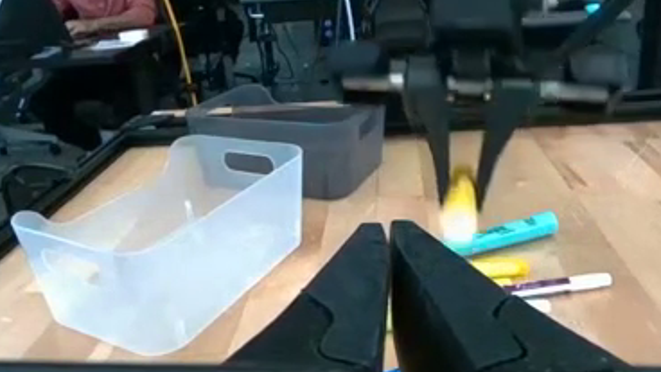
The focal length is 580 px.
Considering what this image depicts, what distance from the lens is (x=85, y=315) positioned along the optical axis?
15.87 inches

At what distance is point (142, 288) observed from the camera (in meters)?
0.367

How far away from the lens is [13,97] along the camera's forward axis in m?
3.309

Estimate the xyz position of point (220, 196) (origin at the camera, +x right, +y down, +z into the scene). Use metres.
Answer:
(-0.105, 0.009, 0.558)

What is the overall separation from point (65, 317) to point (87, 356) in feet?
0.129

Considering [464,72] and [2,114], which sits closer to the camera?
[464,72]

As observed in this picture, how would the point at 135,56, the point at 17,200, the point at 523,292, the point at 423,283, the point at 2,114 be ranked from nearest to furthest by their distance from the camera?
the point at 423,283 < the point at 523,292 < the point at 17,200 < the point at 135,56 < the point at 2,114

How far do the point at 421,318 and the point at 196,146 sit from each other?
493mm

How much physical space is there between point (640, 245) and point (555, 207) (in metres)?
0.087

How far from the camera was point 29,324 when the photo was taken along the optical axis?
435 millimetres

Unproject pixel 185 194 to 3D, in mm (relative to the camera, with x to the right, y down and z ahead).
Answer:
(-139, 8, 564)

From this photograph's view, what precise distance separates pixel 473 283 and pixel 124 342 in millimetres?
365

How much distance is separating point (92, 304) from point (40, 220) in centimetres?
8.3

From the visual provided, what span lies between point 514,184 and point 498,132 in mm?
243

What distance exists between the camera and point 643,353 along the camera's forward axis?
1.146 ft

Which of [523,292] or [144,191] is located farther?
[144,191]

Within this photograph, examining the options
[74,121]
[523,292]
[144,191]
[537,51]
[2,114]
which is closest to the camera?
[537,51]

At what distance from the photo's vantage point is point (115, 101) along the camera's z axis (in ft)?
8.508

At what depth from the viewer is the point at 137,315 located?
37.8cm

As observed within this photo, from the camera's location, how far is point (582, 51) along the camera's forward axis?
35.8cm

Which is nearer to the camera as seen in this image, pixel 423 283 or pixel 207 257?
pixel 423 283

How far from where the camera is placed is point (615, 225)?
0.494 meters

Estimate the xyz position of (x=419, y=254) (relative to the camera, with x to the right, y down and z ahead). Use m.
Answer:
(0.014, 0.010, 0.091)
